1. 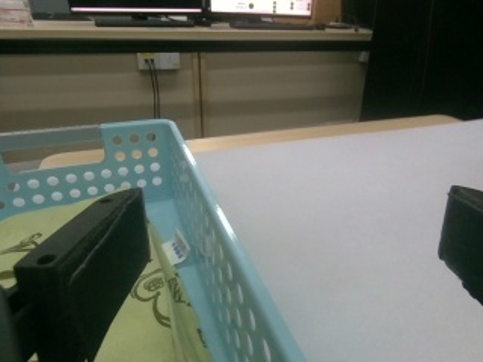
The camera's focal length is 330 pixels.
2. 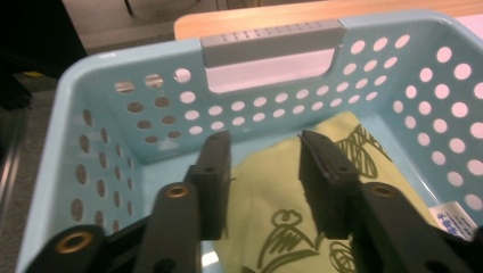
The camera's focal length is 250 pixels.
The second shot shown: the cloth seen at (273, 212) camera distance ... 13.2 cm.
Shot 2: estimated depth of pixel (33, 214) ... 7.8 cm.
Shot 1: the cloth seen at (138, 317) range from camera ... 18.6 cm.
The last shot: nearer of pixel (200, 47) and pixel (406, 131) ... Pixel (200, 47).
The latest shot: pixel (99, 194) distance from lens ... 11.1 cm.
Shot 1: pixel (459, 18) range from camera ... 116.5 cm.
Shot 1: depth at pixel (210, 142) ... 54.7 cm.
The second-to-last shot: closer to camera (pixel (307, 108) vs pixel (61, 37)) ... Pixel (61, 37).
